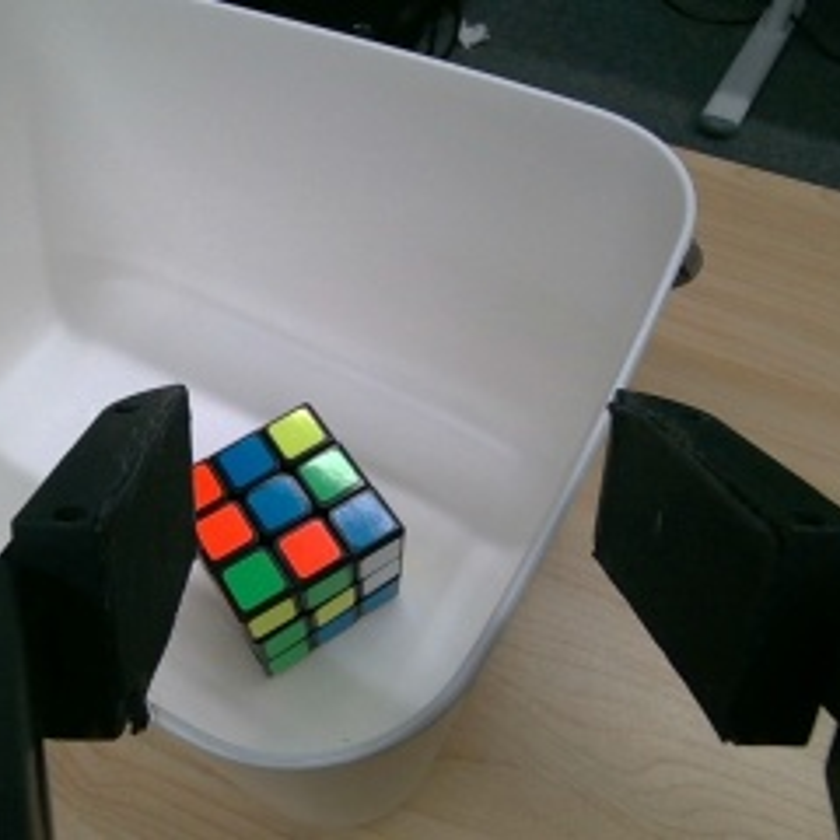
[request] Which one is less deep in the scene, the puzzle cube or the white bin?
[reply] That would be the puzzle cube.
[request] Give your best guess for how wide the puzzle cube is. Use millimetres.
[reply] I'd say 55 millimetres.
